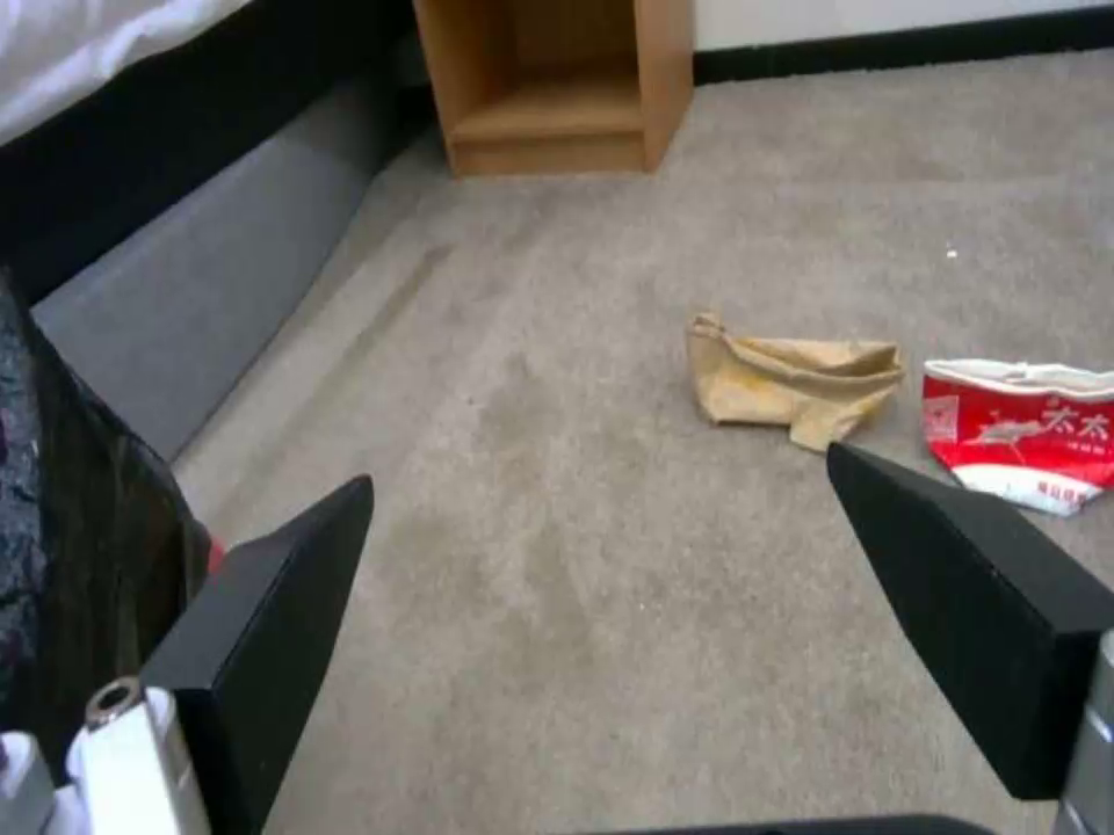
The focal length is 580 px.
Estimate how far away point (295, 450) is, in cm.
66.3
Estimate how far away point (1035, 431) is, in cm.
43.5
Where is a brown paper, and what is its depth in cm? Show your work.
Position in the image: (795, 378)
Edge pixels: (691, 371), (884, 402)
Span in pixels = √((884 - 691)² + (402 - 371)²) = 195 px
True span ≈ 16.7 cm
Distance from the camera = focal length × true span / span in pixels = 580 × 16.7 / 195 = 49.7 cm
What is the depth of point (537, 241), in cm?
86.6
